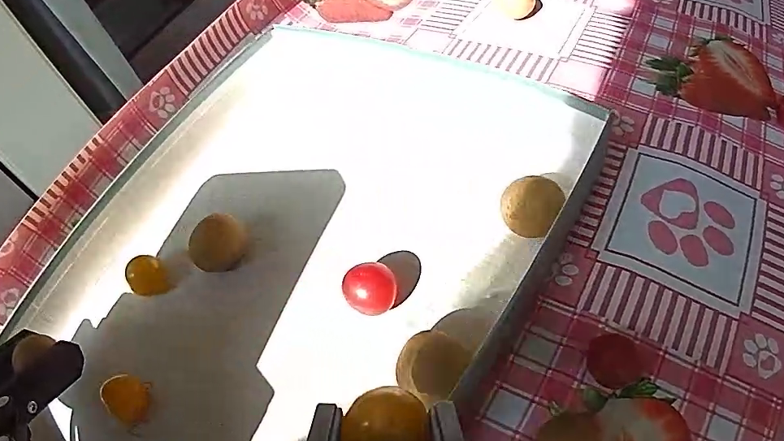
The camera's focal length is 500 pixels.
If the gripper traveled in a straight line from the camera to each object, which trip would be longer, the orange fruit seen at [387, 422] or the red tomato seen at [369, 287]? The red tomato
For a time-of-flight sensor at the lens, would the red tomato seen at [369, 287] or the orange fruit seen at [387, 422] return its echo later? Answer the red tomato seen at [369, 287] or the orange fruit seen at [387, 422]. The red tomato
